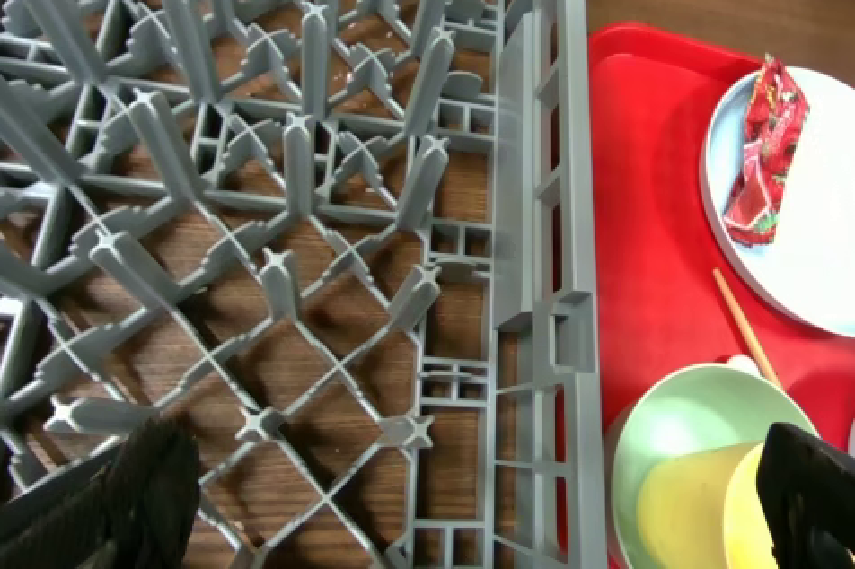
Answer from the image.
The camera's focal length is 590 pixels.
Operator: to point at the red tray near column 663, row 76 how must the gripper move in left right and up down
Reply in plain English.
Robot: 0.123 m right and 0.005 m up, then it's aligned.
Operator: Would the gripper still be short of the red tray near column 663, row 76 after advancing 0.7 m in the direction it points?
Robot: no
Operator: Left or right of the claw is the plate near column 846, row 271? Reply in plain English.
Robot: I'm going with right.
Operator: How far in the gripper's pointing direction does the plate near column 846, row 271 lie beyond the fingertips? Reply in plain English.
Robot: Around 0.258 m forward.
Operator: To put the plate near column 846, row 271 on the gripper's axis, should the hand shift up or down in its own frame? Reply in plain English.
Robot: For pointing at the plate near column 846, row 271, the required vertical shift in the tool frame is down.
